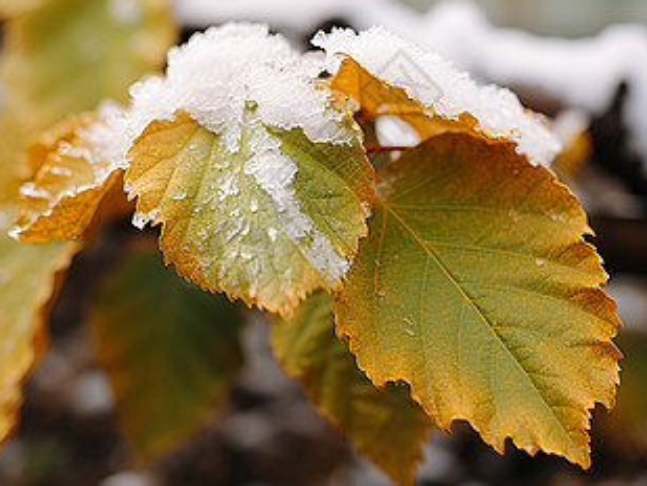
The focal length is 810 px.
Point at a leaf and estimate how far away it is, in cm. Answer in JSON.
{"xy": [482, 298], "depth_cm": 14.3}
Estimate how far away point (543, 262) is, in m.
0.145
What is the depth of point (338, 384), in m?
0.181
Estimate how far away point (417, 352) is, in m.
0.139
